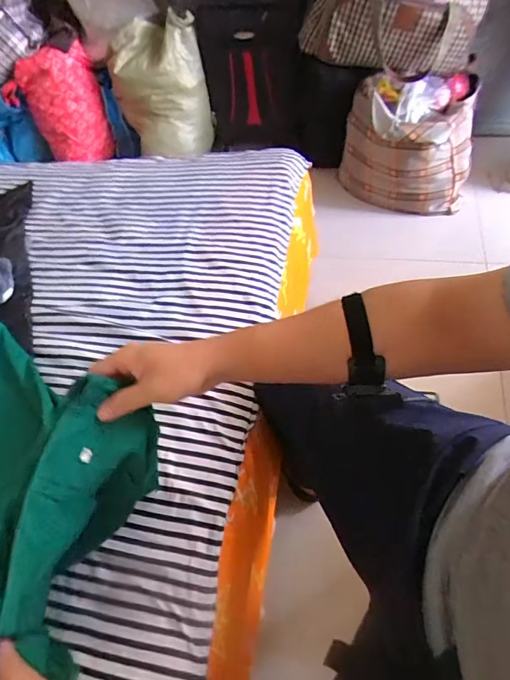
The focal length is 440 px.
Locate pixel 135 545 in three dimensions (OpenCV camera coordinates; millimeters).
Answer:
(-166, 286, 609)

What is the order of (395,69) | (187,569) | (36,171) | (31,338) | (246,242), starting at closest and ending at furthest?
(187,569) → (31,338) → (246,242) → (36,171) → (395,69)

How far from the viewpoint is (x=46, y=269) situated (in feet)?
3.120

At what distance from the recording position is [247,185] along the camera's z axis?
1009 millimetres

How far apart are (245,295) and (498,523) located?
0.574m

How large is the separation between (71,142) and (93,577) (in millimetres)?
1752

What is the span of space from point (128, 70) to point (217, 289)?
1.160 meters

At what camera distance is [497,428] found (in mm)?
527

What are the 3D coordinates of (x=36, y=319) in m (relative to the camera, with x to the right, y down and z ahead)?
(-0.432, -0.041, 0.866)

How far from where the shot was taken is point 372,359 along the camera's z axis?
1.416 feet

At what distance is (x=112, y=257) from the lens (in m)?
0.940

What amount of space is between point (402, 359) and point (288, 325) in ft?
0.384

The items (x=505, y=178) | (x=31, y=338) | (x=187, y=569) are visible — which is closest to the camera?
(x=187, y=569)

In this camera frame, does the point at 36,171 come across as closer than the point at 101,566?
No

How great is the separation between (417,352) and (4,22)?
5.897 feet

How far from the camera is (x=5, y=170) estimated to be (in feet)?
3.847

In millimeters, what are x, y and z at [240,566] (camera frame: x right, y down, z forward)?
(-20, 318, 617)

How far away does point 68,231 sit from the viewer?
999 mm

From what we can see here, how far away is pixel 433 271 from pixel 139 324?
101.0 cm

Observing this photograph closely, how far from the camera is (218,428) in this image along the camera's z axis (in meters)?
0.695

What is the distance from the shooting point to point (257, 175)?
1.027 m

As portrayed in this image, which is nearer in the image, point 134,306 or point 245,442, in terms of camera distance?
point 245,442

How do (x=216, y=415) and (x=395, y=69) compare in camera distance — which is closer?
(x=216, y=415)
